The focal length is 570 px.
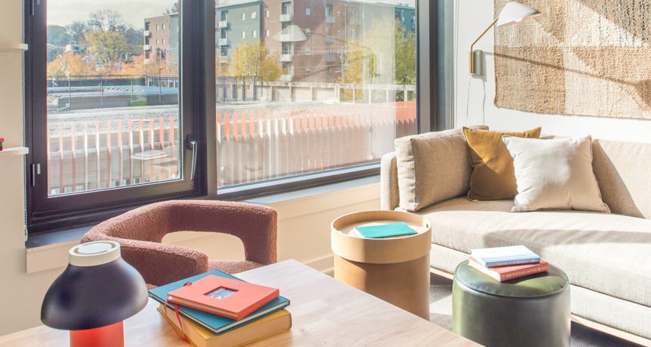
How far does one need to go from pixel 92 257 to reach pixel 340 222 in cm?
154

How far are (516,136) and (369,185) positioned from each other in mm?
936

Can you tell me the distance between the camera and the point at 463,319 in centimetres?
199

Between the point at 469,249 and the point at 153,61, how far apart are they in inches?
69.4

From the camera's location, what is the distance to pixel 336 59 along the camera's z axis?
359 cm

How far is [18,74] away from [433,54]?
8.67 feet

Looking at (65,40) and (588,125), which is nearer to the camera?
(65,40)

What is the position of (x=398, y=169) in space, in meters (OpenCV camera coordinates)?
(0.40, -0.03, 3.11)

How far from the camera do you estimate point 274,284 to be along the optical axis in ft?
5.55

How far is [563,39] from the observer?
10.8 feet

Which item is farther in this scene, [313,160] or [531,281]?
[313,160]

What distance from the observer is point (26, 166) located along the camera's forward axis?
249 centimetres

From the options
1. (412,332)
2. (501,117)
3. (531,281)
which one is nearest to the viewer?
(412,332)

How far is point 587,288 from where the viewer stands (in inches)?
91.2

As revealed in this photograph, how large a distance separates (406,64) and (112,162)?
2124 mm

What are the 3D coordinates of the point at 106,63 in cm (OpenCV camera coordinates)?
(-98, -50, 264)

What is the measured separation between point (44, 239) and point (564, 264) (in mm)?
2154

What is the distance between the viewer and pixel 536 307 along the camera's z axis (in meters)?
1.83

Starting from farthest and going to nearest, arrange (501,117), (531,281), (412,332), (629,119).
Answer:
(501,117)
(629,119)
(531,281)
(412,332)

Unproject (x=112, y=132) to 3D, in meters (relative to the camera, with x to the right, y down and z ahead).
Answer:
(-0.97, -0.20, 2.72)

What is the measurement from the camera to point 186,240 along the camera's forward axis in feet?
9.07

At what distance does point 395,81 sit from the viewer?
12.9 feet

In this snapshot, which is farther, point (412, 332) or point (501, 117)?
point (501, 117)
